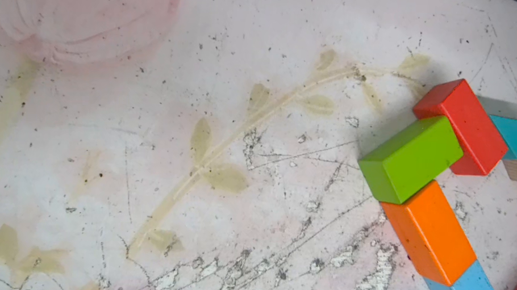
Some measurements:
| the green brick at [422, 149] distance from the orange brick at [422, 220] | 4 centimetres |
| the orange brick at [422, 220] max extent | 6 centimetres |
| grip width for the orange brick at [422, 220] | 4 centimetres |
